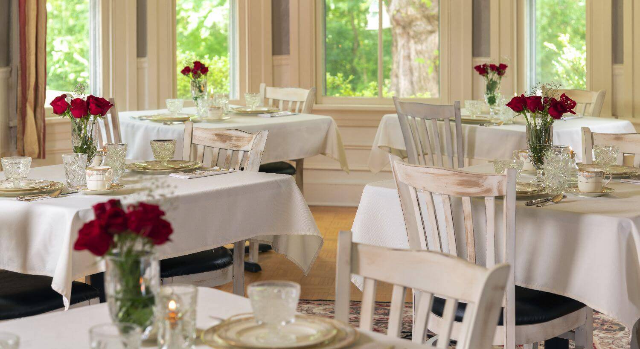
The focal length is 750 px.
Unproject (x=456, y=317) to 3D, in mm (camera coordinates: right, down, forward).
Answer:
(381, 399, 2094)

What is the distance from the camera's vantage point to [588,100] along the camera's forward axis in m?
4.60

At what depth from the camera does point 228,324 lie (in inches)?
48.4

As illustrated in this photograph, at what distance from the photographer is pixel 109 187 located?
2342mm

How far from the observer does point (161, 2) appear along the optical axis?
5.43 m

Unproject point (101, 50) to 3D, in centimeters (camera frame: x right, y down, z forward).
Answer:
(-153, -87, 525)

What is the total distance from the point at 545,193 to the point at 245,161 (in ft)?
3.87

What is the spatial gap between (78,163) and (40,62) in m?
2.52

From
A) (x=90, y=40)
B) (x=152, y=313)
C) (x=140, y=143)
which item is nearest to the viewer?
(x=152, y=313)

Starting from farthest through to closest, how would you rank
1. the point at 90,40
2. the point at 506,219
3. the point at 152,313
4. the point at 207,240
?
the point at 90,40 → the point at 207,240 → the point at 506,219 → the point at 152,313

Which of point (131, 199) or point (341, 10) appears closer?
point (131, 199)

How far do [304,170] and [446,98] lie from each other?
1253 millimetres

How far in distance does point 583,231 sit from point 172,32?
4121 millimetres

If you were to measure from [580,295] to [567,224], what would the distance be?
0.20 meters

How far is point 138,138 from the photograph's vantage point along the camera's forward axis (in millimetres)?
4043

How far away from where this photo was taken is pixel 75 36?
5.17 m

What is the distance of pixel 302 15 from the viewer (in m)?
5.82

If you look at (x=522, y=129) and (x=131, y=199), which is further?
(x=522, y=129)

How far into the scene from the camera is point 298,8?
5.82 m

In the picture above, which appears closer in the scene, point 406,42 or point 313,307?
point 313,307

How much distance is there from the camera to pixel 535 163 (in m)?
2.60

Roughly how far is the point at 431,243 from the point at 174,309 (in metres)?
1.35

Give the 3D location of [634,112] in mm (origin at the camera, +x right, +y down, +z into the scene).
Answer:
(2043, -404, 4871)
